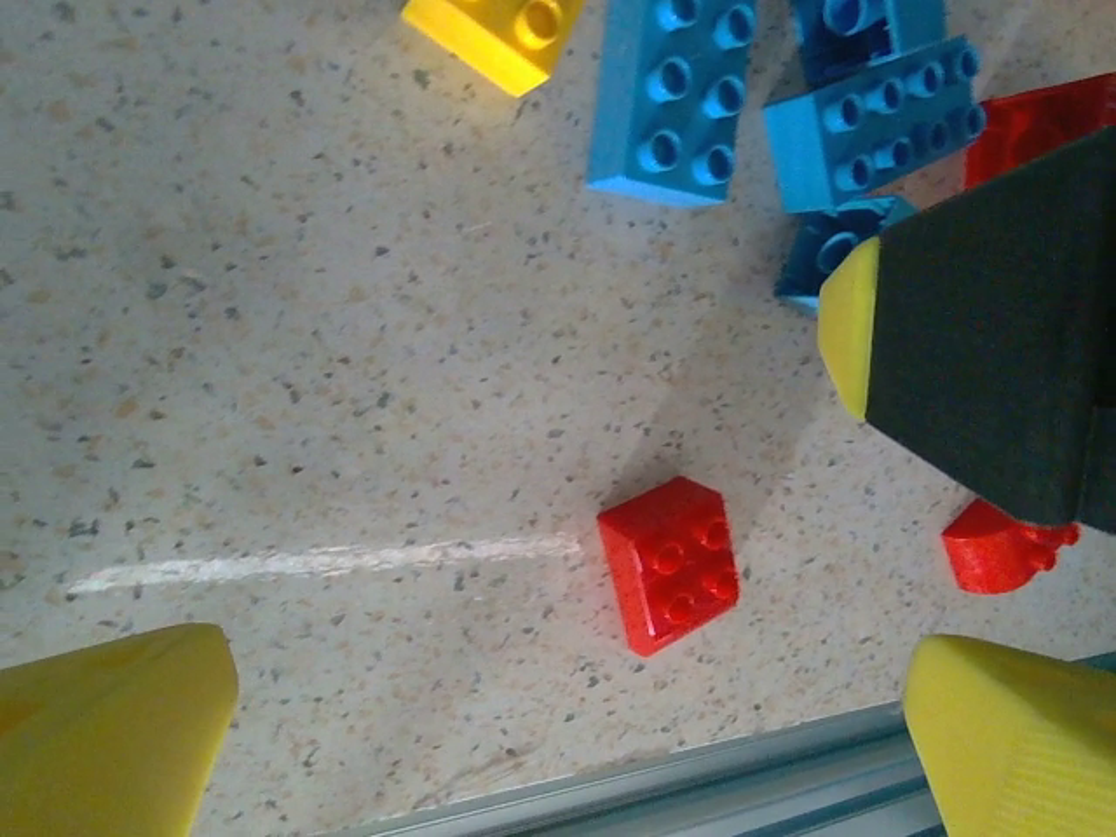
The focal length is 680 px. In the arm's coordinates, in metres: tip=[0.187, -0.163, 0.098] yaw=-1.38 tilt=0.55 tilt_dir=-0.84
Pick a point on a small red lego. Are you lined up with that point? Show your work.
Small red lego: pixel (668, 541)
Where the gripper would land: (404, 492)
Offset right in the picture ≈ 0.065 m
Offset up in the picture ≈ -0.018 m
Picture right, in the arm's axes = (cos(yaw), sin(yaw)) = (cos(-1.38), sin(-1.38)) = (0.190, -0.982)
Picture up, in the arm's axes = (-sin(yaw), cos(yaw)) = (0.982, 0.190)
Move = offset right * picture right + offset up * picture up = 0.065 * (0.190, -0.982) + (-0.018) * (0.982, 0.190) = (-0.005, -0.067) m
New position = tip + move = (0.187, -0.163) + (-0.005, -0.067) = (0.182, -0.230) m
Length of the move = sqrt((-0.005)^2 + (-0.067)^2) = 0.067 m
Lined up (within 0.02 m)? 0.067 >= 0.02, so no
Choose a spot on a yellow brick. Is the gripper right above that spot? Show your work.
Yellow brick: pixel (510, 39)
Where the gripper would land: (404, 492)
Offset right in the picture ≈ 0.022 m
Offset up in the picture ≈ 0.102 m
Picture right, in the arm's axes = (cos(yaw), sin(yaw)) = (cos(-1.38), sin(-1.38)) = (0.190, -0.982)
Picture up, in the arm's axes = (-sin(yaw), cos(yaw)) = (0.982, 0.190)
Move = offset right * picture right + offset up * picture up = 0.022 * (0.190, -0.982) + 0.102 * (0.982, 0.190) = (0.104, -0.002) m
New position = tip + move = (0.187, -0.163) + (0.104, -0.002) = (0.291, -0.165) m
Length of the move = sqrt(0.104^2 + (-0.002)^2) = 0.104 m
Lined up (within 0.02 m)? 0.104 >= 0.02, so no
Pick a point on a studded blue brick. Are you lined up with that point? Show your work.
Studded blue brick: pixel (675, 53)
Where the gripper would land: (404, 492)
Offset right in the picture ≈ 0.063 m
Offset up in the picture ≈ 0.104 m
Picture right, in the arm's axes = (cos(yaw), sin(yaw)) = (cos(-1.38), sin(-1.38)) = (0.190, -0.982)
Picture up, in the arm's axes = (-sin(yaw), cos(yaw)) = (0.982, 0.190)
Move = offset right * picture right + offset up * picture up = 0.063 * (0.190, -0.982) + 0.104 * (0.982, 0.190) = (0.114, -0.042) m
New position = tip + move = (0.187, -0.163) + (0.114, -0.042) = (0.301, -0.205) m
Length of the move = sqrt(0.114^2 + (-0.042)^2) = 0.121 m
Lined up (within 0.02 m)? 0.121 >= 0.02, so no
